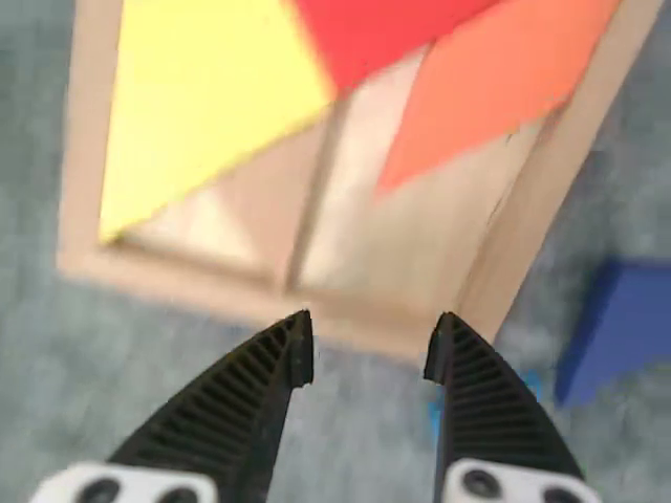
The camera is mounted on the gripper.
Determine whether the red triangle at (x=388, y=29) is positioned at a distance of less than 20 centimeters from the camera. Return a boolean.

true

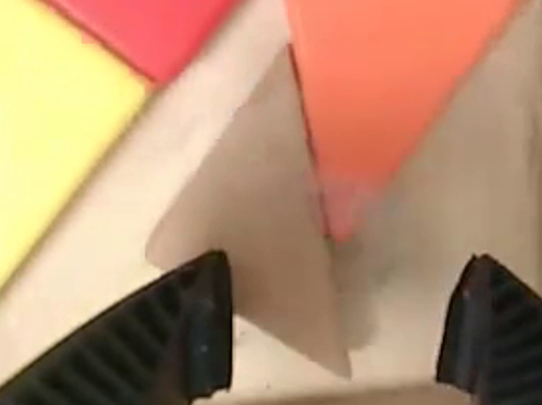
Determine whether the point at (x=352, y=151) is positioned at a distance of less than 30 centimeters from the camera. Return a boolean.

true

